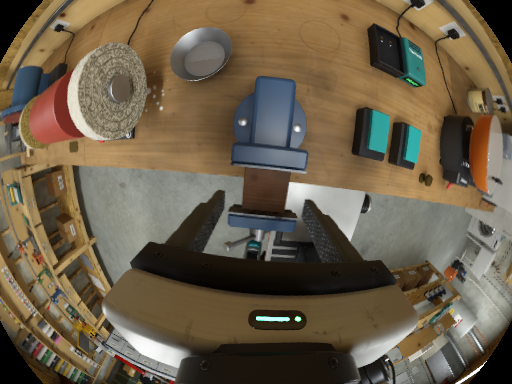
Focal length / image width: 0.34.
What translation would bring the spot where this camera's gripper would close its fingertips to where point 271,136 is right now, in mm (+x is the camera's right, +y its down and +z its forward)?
(15, -105, 62)

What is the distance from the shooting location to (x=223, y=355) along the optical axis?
0.029m

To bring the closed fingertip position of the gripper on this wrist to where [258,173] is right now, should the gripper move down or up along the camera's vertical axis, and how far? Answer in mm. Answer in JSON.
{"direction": "up", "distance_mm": 42}

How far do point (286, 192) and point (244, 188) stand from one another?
0.215 feet

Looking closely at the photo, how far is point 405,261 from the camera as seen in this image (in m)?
1.541

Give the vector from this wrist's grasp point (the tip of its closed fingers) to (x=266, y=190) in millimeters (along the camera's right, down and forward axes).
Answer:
(6, -17, 59)

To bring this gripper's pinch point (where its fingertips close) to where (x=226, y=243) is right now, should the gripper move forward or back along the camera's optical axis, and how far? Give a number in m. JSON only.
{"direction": "forward", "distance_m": 0.093}

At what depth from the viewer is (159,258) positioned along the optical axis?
0.215 ft

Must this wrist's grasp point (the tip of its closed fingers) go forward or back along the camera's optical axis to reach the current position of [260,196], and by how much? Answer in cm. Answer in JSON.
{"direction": "forward", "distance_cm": 6.2}

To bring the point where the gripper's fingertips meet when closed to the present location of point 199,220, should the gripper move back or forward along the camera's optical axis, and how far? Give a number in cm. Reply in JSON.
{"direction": "back", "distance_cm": 8.2}

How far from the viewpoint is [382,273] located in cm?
6.4

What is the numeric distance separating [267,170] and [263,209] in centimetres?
6.4

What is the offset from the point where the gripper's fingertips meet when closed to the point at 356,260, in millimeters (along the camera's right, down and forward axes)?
(54, 29, -116)

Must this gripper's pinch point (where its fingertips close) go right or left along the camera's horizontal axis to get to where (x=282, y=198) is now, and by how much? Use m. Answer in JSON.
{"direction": "right", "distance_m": 0.032}

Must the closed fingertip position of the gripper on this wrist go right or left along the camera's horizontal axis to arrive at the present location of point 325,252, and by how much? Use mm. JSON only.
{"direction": "right", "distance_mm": 45}

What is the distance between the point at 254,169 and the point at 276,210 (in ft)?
0.247

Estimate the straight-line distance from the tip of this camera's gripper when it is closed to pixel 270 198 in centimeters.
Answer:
6.4

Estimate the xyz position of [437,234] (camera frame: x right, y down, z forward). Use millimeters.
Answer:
(2587, 606, 1419)

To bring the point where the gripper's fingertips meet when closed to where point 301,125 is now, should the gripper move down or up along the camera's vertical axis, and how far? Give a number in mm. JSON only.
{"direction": "up", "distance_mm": 148}

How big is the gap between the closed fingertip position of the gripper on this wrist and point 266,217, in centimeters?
6.2
